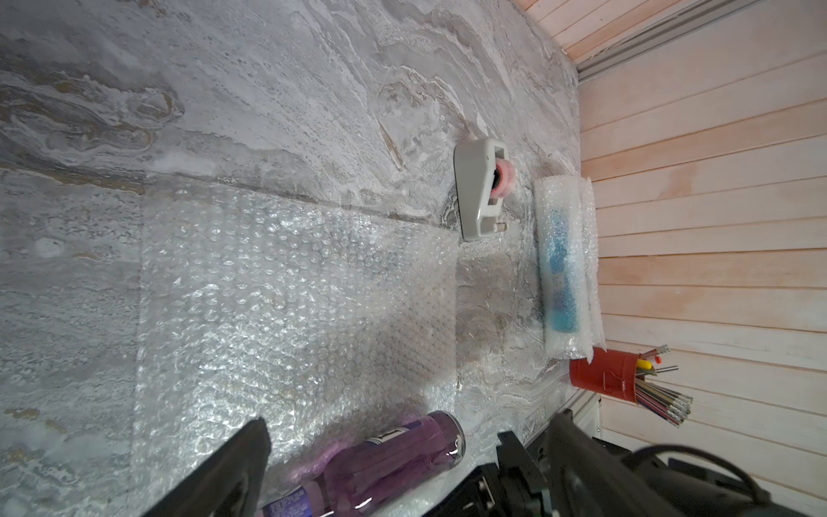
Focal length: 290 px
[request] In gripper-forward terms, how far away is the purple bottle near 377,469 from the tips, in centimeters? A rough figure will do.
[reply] Approximately 9 centimeters.
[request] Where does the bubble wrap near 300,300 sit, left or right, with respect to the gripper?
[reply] I'd say left.
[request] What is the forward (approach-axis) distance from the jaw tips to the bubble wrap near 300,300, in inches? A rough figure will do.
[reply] Still 6 inches.
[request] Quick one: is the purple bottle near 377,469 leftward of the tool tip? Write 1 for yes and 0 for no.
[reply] 1
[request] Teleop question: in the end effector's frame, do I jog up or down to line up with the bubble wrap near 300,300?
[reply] Move the gripper down.
